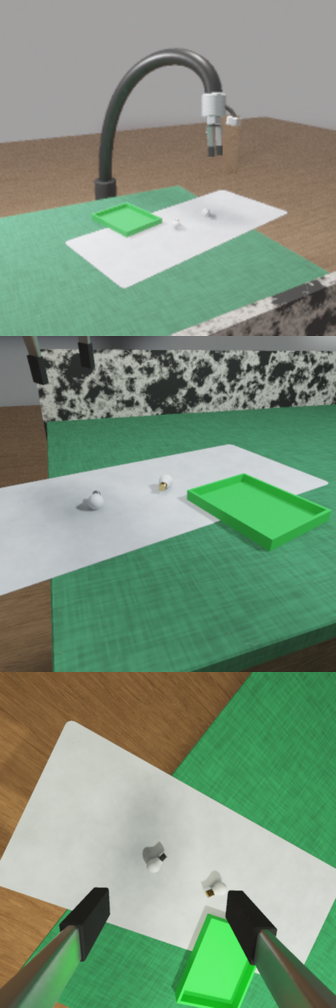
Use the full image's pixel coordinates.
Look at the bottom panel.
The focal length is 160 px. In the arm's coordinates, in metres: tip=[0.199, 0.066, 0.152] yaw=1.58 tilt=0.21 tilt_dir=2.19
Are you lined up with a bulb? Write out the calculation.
Bulb: pixel (156, 863)
Spot straight below the gripper: (149, 852)
Gap right in the image ≈ 0.011 m
Gap up in the image ≈ -0.016 m
Image right, in the arm's axes = (cos(yaw), sin(yaw)) = (cos(1.58), sin(1.58)) = (-0.009, 1.000)
Image up, in the arm's axes = (-sin(yaw), cos(yaw)) = (-1.000, -0.009)
Move = gap right × image right + gap up × image up = 0.011 × (-0.009, 1.000) + (-0.016) × (-1.000, -0.009) = (0.016, 0.011) m
Goal = tip + move = (0.199, 0.066) + (0.016, 0.011) = (0.215, 0.077) m
Length of the move = √(0.016² + 0.011²) = 0.019 m
Lined up (within 0.02 m)? 0.019 < 0.02, so yes
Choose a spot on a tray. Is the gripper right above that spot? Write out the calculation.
Tray: pixel (215, 969)
Spot straight below the gripper: (149, 852)
Gap right in the image ≈ 0.145 m
Gap up in the image ≈ -0.252 m
Image right, in the arm's axes = (cos(yaw), sin(yaw)) = (cos(1.58), sin(1.58)) = (-0.009, 1.000)
Image up, in the arm's axes = (-sin(yaw), cos(yaw)) = (-1.000, -0.009)
Move = gap right × image right + gap up × image up = 0.145 × (-0.009, 1.000) + (-0.252) × (-1.000, -0.009) = (0.251, 0.147) m
Goal = tip + move = (0.199, 0.066) + (0.251, 0.147) = (0.450, 0.213) m
Length of the move = √(0.251² + 0.147²) = 0.291 m
Lined up (within 0.02 m)? 0.291 ≥ 0.02, so no
